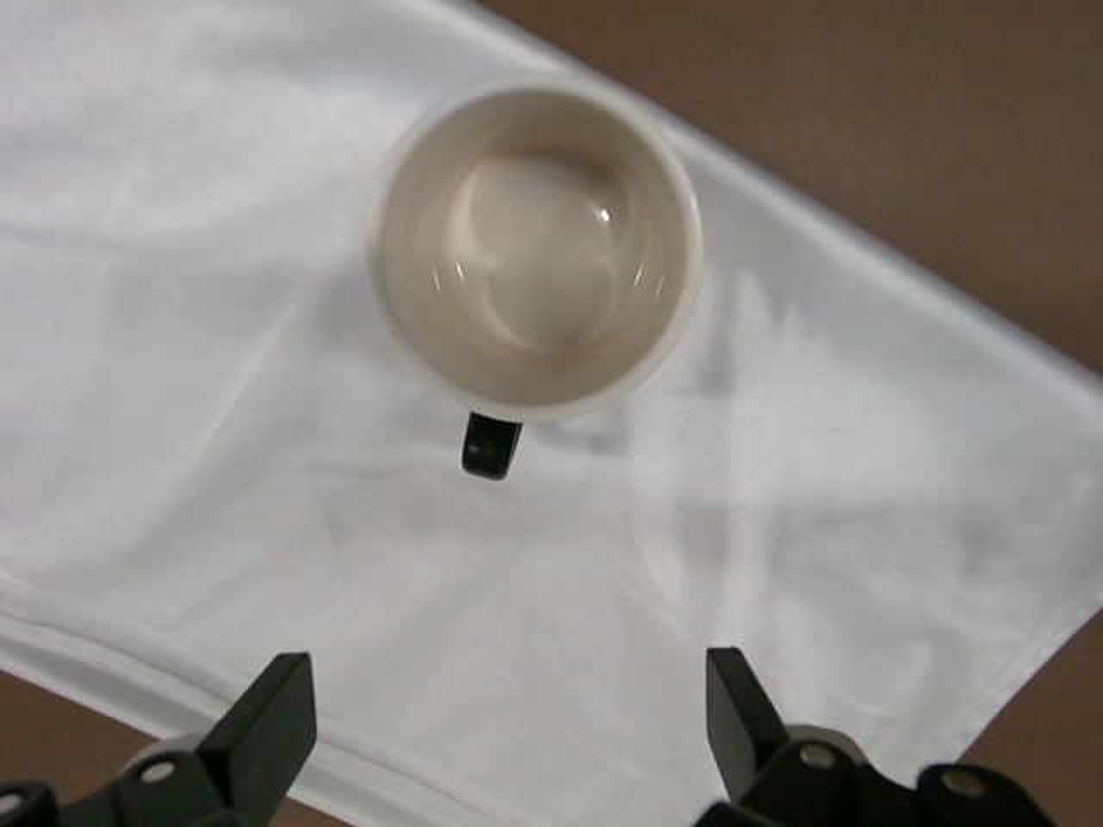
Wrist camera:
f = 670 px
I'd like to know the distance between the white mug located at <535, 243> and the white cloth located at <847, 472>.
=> Around 6.5 in
